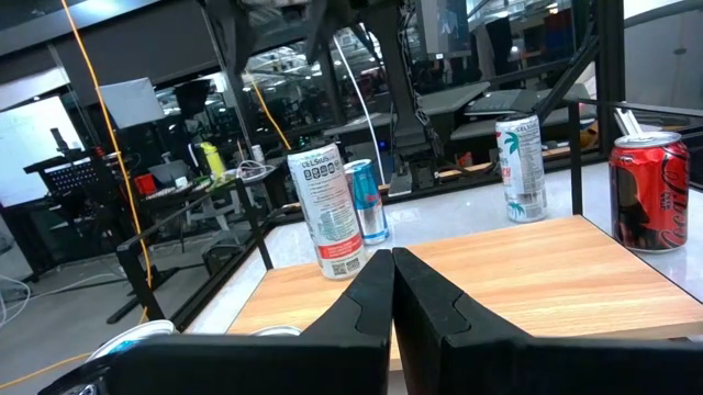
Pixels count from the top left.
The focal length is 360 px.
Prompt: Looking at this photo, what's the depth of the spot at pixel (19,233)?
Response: About 4.10 metres from the camera.

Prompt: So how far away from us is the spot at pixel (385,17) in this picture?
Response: Looks like 0.63 metres.

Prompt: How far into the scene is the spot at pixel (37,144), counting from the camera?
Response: 3.58 metres or so.

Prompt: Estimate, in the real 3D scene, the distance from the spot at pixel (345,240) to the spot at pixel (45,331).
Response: Around 3.78 metres, point to point.

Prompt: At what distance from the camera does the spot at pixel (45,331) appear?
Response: Estimated at 2.96 metres.

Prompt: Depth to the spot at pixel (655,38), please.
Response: About 1.96 metres.

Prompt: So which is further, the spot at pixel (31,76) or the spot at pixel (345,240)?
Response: The spot at pixel (31,76) sits farther back.

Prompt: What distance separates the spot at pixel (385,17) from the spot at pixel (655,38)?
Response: I get 2.18 metres.

